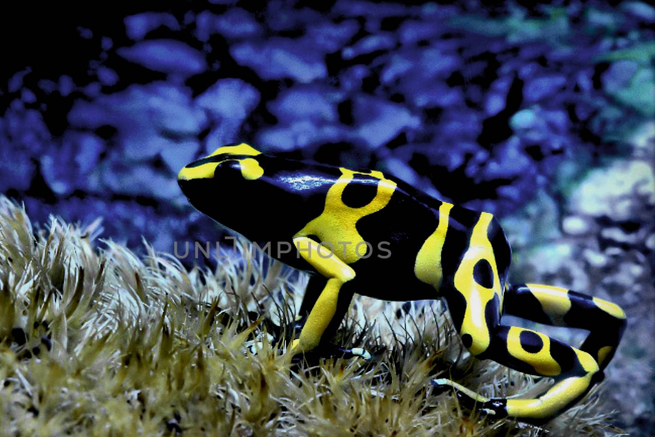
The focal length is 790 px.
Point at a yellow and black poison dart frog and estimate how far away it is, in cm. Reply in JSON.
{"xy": [405, 264], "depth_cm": 6.7}
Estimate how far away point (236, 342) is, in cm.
6.4
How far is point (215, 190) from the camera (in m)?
0.067
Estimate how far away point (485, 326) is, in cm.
6.3
